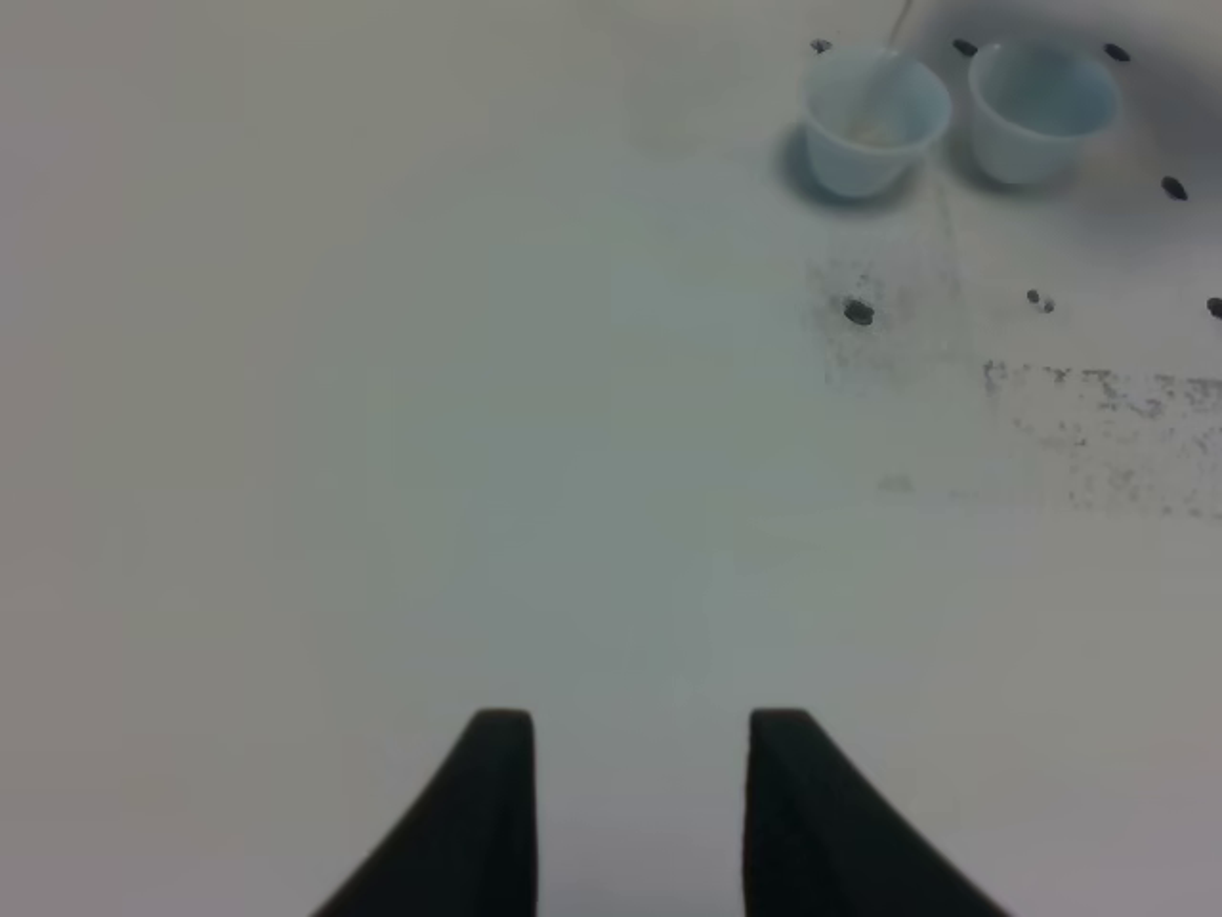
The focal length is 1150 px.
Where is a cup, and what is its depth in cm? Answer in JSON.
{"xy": [1041, 96], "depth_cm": 47.4}
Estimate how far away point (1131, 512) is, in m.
0.409
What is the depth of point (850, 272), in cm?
45.4
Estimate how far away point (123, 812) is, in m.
0.330
